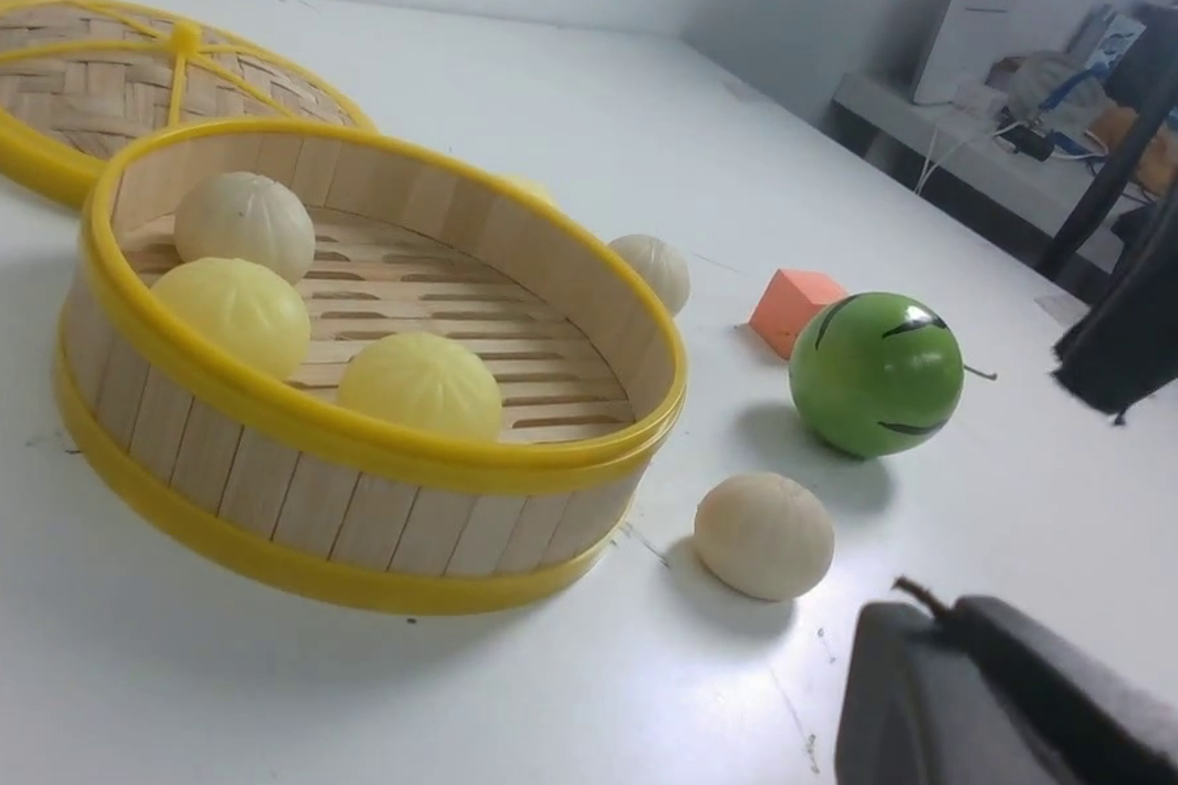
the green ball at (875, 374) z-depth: 20.5 in
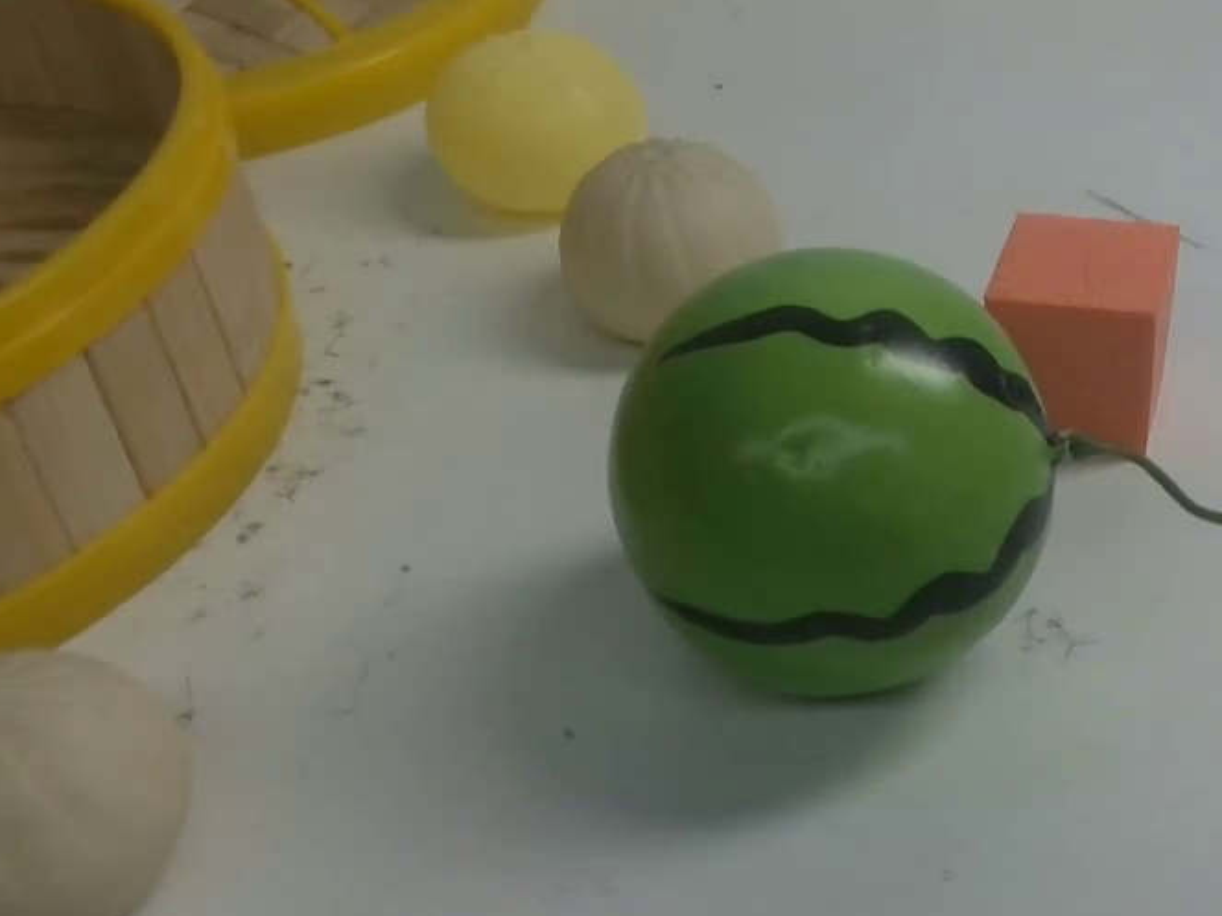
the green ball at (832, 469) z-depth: 9.7 in
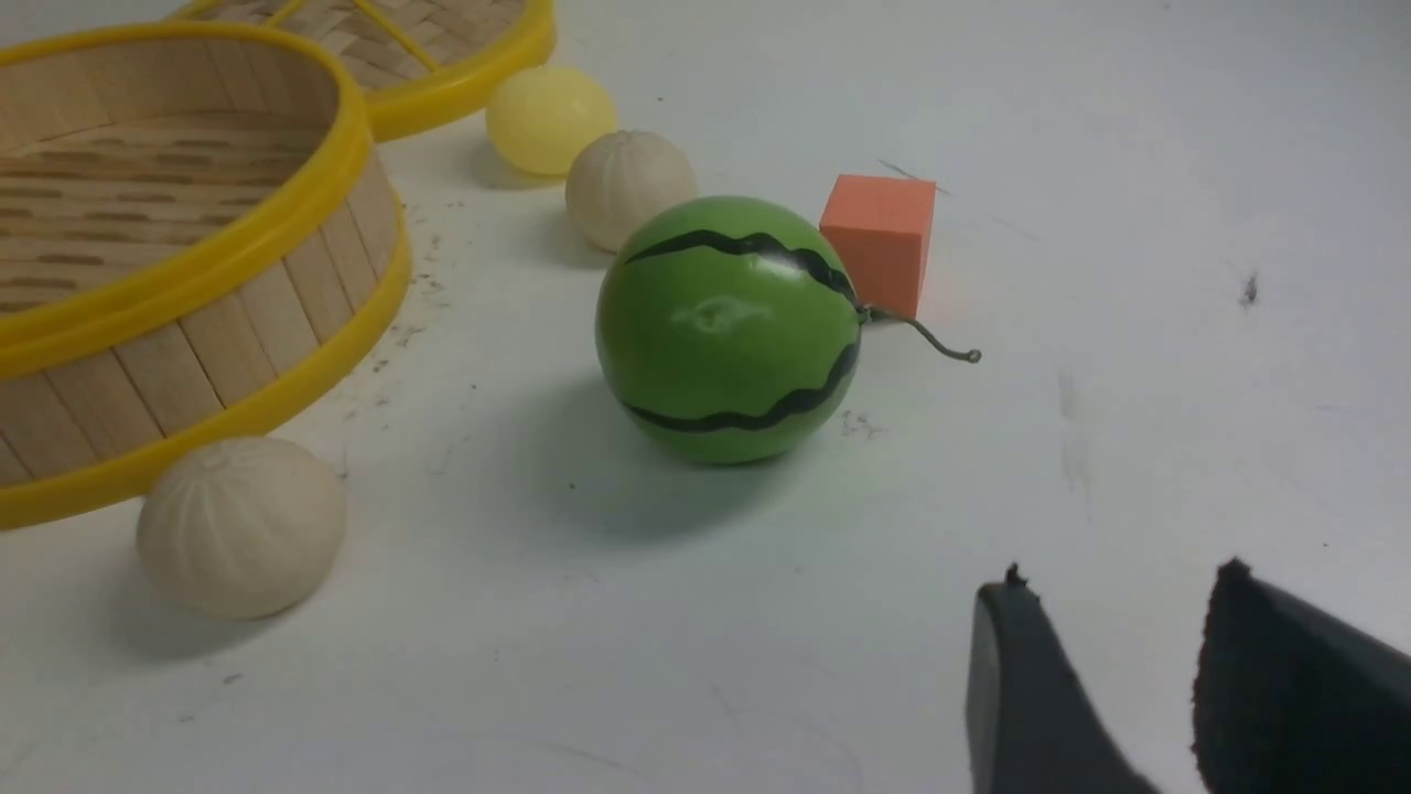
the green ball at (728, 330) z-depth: 9.8 in
